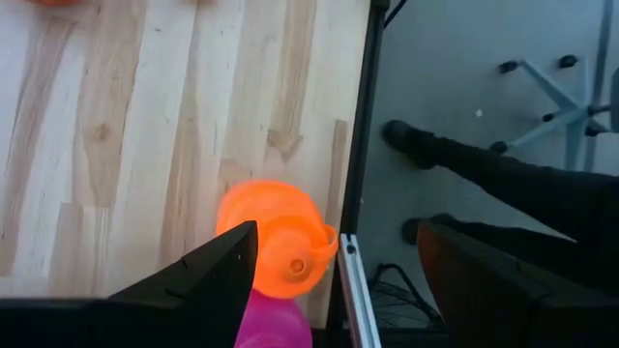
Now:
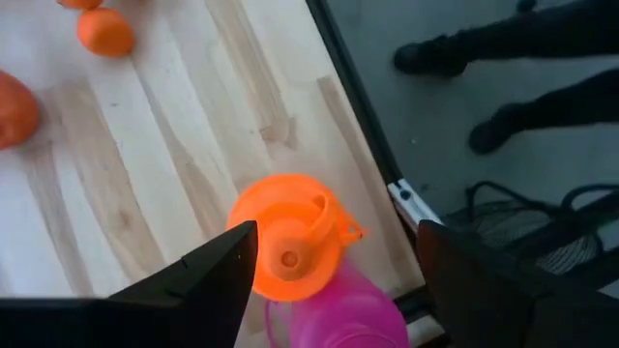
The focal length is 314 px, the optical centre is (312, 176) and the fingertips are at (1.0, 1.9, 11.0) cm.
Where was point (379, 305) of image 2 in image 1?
[300, 327]
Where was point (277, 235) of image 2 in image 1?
[286, 242]
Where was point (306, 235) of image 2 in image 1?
[311, 252]
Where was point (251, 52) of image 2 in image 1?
[299, 65]
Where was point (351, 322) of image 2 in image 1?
[274, 331]
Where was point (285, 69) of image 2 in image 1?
[317, 95]
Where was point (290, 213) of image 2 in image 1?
[300, 227]
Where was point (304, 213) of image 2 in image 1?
[312, 232]
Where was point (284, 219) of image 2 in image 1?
[293, 230]
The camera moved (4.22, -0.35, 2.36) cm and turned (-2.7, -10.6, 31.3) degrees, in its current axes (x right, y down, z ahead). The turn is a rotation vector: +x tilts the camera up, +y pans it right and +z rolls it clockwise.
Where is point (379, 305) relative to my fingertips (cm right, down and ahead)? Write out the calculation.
Match in image 1: (300, 327)
Lens distortion: small
With the camera's turn undone = (300, 327) rotated by (2.7, 10.6, -31.3) degrees = (433, 283)
Disparity in x = 433 - 379 = 54 px
Pixels from centre = 433 - 312 = 121 px
Depth = (focal length * move right - pixels from centre * move ahead) / disparity = (314 * 4.22 - 121 * 2.36) / 54 = (1325.08 - 285.56) / 54 = 1039.52 / 54 = 19.3 cm
Right of the camera = (x - centre x) * depth / focal length = (379 - 312) * 19.3 / 314 = 4.1 cm
Down from the camera = (y - centre y) * depth / focal length = (305 - 176) * 19.3 / 314 = 7.9 cm
Offset = (right, down, depth) - fingertips = (4.1, 7.9, 19.3) - (1.0, 1.9, 11.0) = (3.1, 6.0, 8.3) cm
If I closed now, would that point be between the fingertips? no
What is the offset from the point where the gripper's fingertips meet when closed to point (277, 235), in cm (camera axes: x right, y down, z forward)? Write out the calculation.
Match in image 1: (286, 242)
Lens distortion: small
With the camera's turn undone = (286, 242) rotated by (2.7, 10.6, -31.3) degrees = (376, 216)
Disparity in x = 376 - 277 = 99 px
Pixels from centre = 376 - 312 = 64 px
Depth = (focal length * move right - pixels from centre * move ahead) / disparity = (314 * 4.22 - 64 * 2.36) / 99 = (1325.08 - 151.04) / 99 = 1174.04 / 99 = 11.9 cm
Right of the camera = (x - centre x) * depth / focal length = (277 - 312) * 11.9 / 314 = -1.3 cm
Down from the camera = (y - centre y) * depth / focal length = (235 - 176) * 11.9 / 314 = 2.2 cm
Offset = (right, down, depth) - fingertips = (-1.3, 2.2, 11.9) - (1.0, 1.9, 11.0) = (-2.3, 0.3, 0.9) cm
If I closed now, would that point be between the fingertips? maybe
